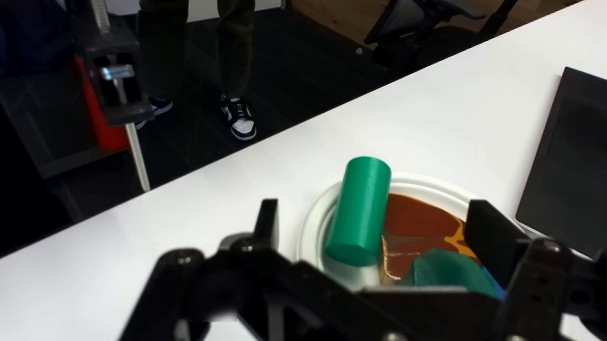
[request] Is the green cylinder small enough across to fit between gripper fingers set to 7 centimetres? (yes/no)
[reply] Yes.
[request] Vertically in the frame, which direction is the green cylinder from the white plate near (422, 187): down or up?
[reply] Down.
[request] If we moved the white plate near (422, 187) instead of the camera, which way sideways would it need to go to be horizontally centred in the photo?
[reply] Left.
